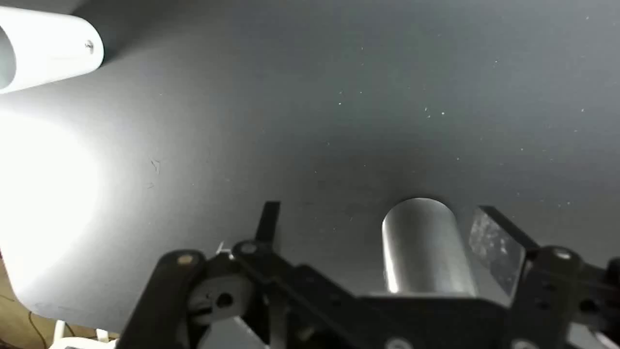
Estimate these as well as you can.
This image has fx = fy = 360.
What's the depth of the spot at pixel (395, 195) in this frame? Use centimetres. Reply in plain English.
In camera coordinates, the spot at pixel (395, 195) has a depth of 46.1 centimetres.

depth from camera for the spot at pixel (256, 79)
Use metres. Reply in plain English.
The spot at pixel (256, 79) lies at roughly 0.435 metres from the camera.

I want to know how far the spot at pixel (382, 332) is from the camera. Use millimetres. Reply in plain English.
The spot at pixel (382, 332) has a depth from the camera of 72 millimetres.

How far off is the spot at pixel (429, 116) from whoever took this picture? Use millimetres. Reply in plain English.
The distance between the lens and the spot at pixel (429, 116) is 416 millimetres.

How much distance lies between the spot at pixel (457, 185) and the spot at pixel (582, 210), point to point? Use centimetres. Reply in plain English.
In the real scene, the spot at pixel (457, 185) and the spot at pixel (582, 210) are separated by 14.8 centimetres, point to point.

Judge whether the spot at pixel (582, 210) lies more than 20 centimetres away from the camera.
yes

